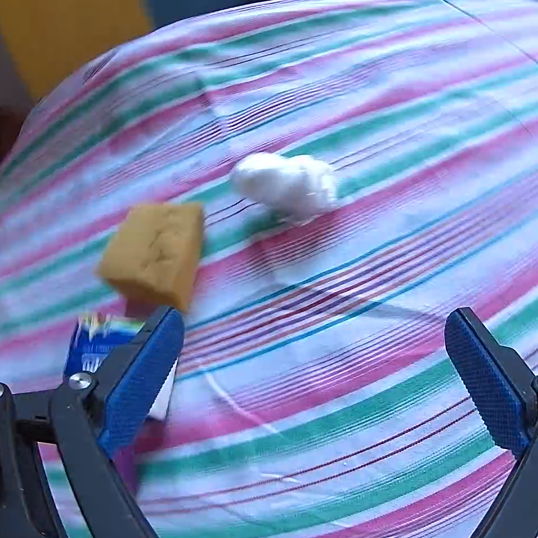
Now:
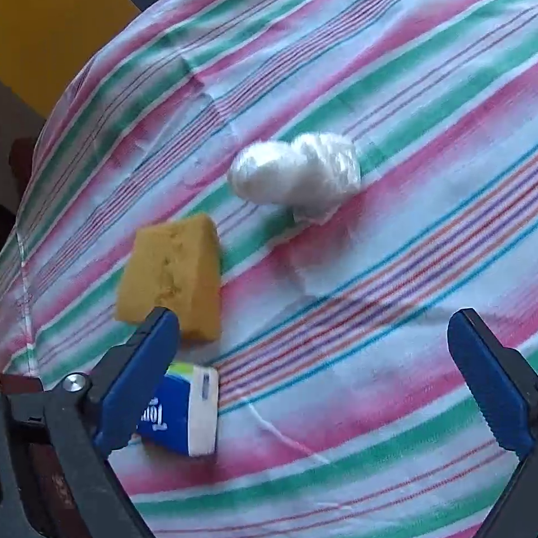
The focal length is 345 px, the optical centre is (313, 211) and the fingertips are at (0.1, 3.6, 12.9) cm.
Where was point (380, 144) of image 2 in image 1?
[355, 178]
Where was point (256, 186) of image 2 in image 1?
[257, 184]
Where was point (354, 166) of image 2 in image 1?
[333, 189]
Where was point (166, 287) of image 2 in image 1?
[152, 260]
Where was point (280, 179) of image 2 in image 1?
[275, 184]
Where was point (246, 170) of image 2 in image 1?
[250, 170]
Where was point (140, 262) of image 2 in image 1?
[129, 236]
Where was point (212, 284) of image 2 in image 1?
[192, 265]
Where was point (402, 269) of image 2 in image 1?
[361, 272]
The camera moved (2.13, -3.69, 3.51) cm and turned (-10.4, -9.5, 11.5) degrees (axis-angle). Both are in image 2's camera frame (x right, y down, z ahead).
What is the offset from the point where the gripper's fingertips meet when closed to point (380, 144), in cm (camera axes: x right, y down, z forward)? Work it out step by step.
Same point in image 1: (355, 178)
Lens distortion: small
With the camera's turn undone = (355, 178) rotated by (10.4, 9.5, -11.5) degrees = (403, 97)
Parallax in y = 97 − 144 = -47 px
Pixels from centre = 97 − 211 = -114 px
Depth = (focal length × move down − pixels from centre × move ahead) ÷ parallax = (345 × (-3.69) − (-114) × 3.51) ÷ (-47) = (-1273.05 − (-400.14)) ÷ (-47) = -872.91 ÷ (-47) = 18.6 cm
Right of the camera ≈ 3.7 cm
Down from the camera ≈ -3.7 cm
Offset = (right, down, depth) − fingertips = (3.7, -3.7, 18.6) − (0.1, 3.6, 12.9) = (3.6, -7.3, 5.7) cm
Between the fingers? no
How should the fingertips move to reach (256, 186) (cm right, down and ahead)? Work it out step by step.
Same point in image 1: (257, 184)
Lens distortion: small
With the camera's turn undone = (257, 184) rotated by (10.4, 9.5, -11.5) degrees = (303, 127)
Parallax in y = 127 − 186 = -59 px
Pixels from centre = 127 − 211 = -84 px
Depth = (focal length × move down − pixels from centre × move ahead) ÷ parallax = (345 × (-3.69) − (-84) × 3.51) ÷ (-59) = (-1273.05 − (-294.84)) ÷ (-59) = -978.21 ÷ (-59) = 16.6 cm
Right of the camera = (x − centre x) × depth ÷ focal length = (256 − 313) × 16.6 ÷ 345 = -2.7 cm
Down from the camera = (y − centre y) × depth ÷ focal length = (186 − 211) × 16.6 ÷ 345 = -1.2 cm
Offset = (right, down, depth) − fingertips = (-2.7, -1.2, 16.6) − (0.1, 3.6, 12.9) = (-2.8, -4.8, 3.7) cm
Between the fingers? no
